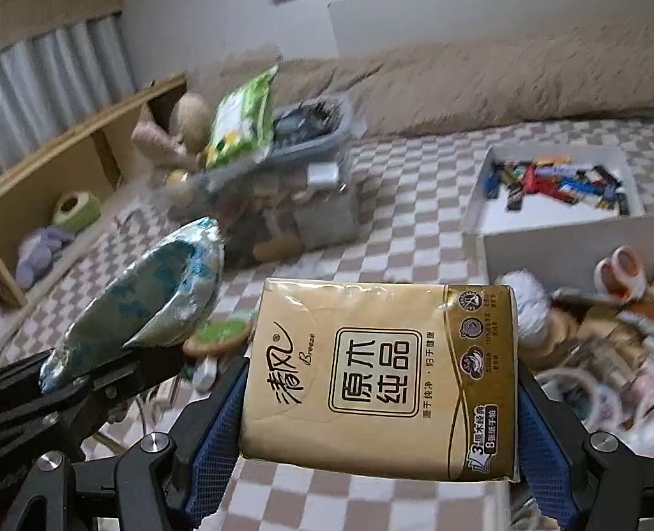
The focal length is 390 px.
The depth at the gold tissue pack at (380, 377) is 9.4 centimeters.
Measured from the camera, the spot at (214, 285) is 15.4 centimeters away.
Seen from the camera, the spot at (198, 235) lies at a depth of 15.9 centimeters.
The spot at (532, 290) is at a depth of 33.4 centimeters.
